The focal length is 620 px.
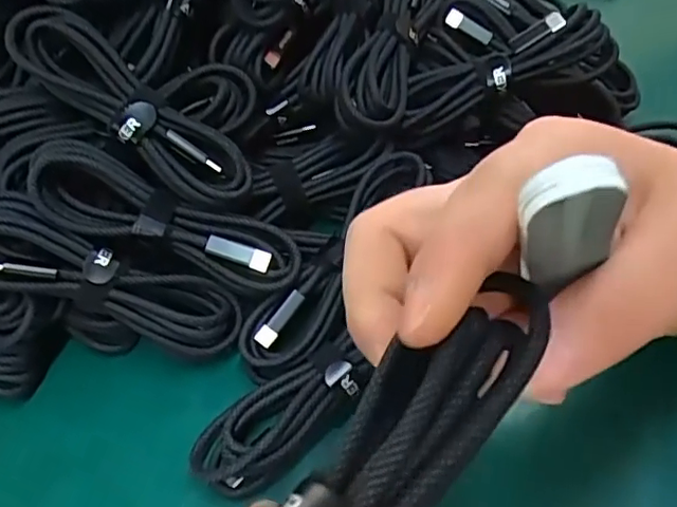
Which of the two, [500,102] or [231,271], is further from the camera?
[500,102]

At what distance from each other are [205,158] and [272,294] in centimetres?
6.2

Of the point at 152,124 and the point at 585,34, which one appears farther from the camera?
the point at 585,34

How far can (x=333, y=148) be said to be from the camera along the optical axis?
30.5cm

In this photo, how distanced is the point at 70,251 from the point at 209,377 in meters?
0.077

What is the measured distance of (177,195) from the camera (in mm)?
256

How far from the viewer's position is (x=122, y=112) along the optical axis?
253 mm

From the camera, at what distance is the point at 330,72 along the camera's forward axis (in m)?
0.293

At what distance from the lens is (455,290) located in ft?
0.370

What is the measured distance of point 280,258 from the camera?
0.266 meters

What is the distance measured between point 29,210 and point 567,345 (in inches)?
8.15

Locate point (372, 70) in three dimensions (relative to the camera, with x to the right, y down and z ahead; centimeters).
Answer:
(1.5, -8.1, 27.4)

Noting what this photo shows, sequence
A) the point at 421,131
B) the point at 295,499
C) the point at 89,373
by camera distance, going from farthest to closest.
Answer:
1. the point at 421,131
2. the point at 89,373
3. the point at 295,499

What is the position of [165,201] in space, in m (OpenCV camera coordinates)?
(-0.072, -0.022, 0.256)

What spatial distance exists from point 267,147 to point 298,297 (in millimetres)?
101

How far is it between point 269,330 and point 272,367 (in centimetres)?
1.5

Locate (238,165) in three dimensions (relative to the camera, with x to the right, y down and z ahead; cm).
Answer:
(-4.1, -3.6, 25.5)

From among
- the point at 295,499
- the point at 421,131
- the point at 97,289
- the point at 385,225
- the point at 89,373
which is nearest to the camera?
the point at 295,499

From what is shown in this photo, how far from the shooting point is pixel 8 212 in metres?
0.241

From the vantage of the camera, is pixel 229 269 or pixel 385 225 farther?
pixel 229 269

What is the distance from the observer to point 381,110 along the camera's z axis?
0.277 meters

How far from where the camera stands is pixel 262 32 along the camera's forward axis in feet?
0.956

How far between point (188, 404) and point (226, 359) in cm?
2.4
